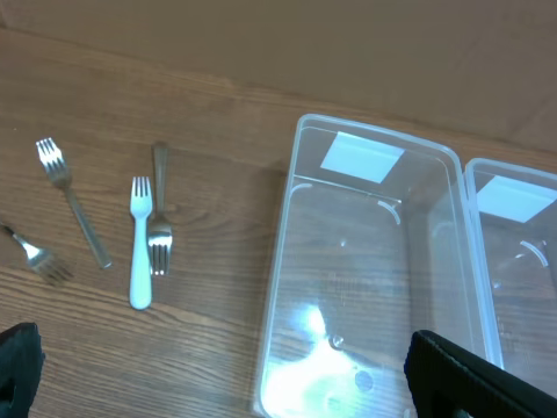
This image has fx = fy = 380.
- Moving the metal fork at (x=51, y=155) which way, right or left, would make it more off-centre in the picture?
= left
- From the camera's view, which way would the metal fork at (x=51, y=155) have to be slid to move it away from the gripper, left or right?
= left
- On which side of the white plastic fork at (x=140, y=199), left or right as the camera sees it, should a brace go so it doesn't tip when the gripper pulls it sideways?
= right
